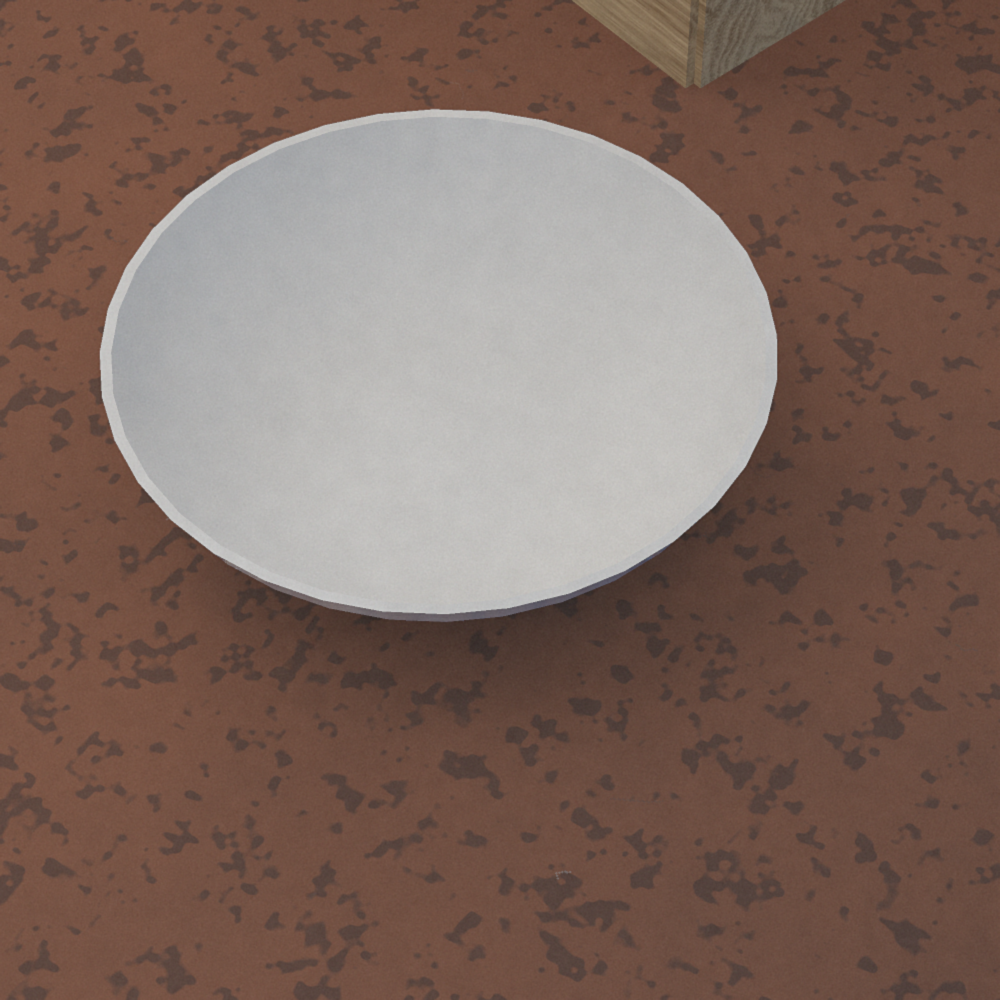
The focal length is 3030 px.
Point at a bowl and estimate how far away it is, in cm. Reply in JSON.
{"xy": [438, 364], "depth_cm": 85.9}
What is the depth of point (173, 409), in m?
0.83
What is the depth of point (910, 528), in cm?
82.6
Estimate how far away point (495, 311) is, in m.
0.87
